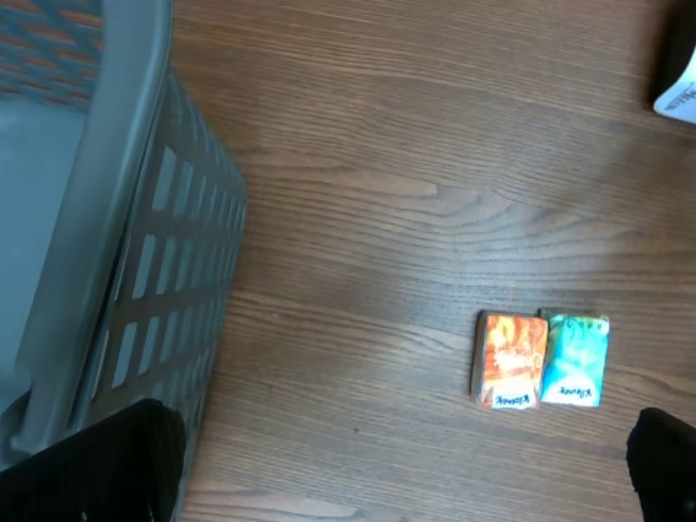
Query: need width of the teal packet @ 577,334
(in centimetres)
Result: For the teal packet @ 577,334, the width is 4.7 centimetres.
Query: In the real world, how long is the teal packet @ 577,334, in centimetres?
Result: The object referred to as the teal packet @ 577,334 is roughly 7.2 centimetres long.
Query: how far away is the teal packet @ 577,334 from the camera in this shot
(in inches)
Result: The camera is separated from the teal packet @ 577,334 by 14.8 inches.
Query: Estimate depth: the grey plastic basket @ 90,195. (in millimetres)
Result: From the viewpoint of this photo, the grey plastic basket @ 90,195 is 115 millimetres away.
